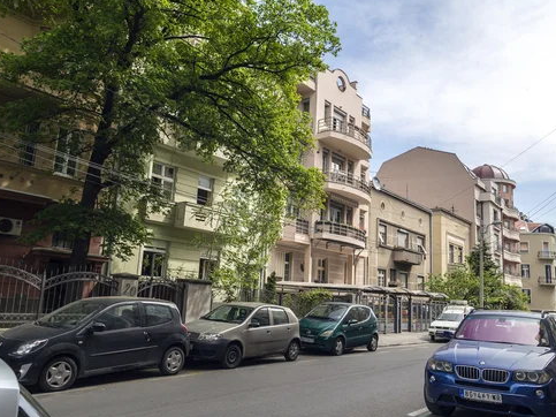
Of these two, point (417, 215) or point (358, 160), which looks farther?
point (417, 215)

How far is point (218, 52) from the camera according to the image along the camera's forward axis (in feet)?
49.1

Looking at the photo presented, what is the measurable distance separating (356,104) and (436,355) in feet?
88.2

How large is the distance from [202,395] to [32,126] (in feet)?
34.0

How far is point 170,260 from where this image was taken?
840 inches

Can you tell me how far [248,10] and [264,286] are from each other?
1369 centimetres

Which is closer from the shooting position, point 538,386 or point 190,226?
point 538,386

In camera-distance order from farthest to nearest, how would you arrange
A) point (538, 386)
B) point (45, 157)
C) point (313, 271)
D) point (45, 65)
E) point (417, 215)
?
point (417, 215), point (313, 271), point (45, 157), point (45, 65), point (538, 386)

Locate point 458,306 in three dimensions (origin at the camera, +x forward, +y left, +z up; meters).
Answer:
(27.64, -10.48, -5.71)

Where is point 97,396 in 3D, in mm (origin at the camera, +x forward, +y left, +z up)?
(8215, 3118, -3247)

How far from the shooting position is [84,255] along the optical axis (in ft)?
46.1

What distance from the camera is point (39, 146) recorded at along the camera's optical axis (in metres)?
14.1

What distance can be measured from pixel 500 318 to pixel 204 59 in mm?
11313

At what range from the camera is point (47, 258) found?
16303 millimetres

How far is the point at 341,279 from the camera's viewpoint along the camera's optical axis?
31130mm

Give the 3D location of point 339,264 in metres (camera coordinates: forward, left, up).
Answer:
(30.90, -3.96, -3.62)

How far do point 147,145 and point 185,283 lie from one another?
5088 millimetres

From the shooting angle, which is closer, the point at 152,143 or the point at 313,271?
the point at 152,143

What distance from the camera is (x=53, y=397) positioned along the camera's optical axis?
8019mm

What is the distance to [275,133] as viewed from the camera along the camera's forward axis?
1565cm

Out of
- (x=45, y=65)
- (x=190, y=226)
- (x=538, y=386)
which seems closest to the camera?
(x=538, y=386)

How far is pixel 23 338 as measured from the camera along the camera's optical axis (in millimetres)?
8526

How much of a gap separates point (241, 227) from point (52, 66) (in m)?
10.3
